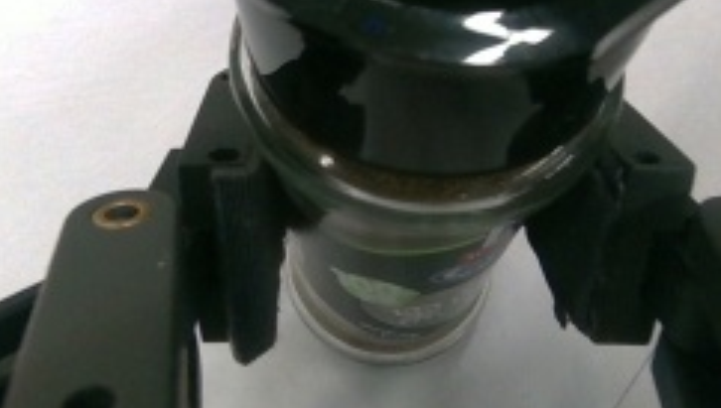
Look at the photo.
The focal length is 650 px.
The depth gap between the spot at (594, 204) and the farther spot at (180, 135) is nine centimetres.
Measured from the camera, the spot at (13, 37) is sixteen centimetres away.
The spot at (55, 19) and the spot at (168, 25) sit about three centimetres from each other.
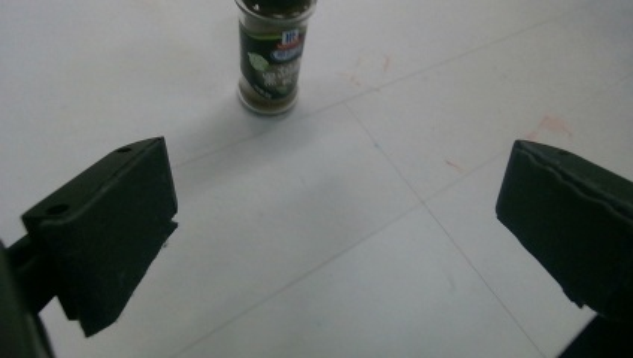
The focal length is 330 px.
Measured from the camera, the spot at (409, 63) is twenty-seven centimetres away.
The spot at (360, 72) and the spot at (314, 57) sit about four centimetres from each other.
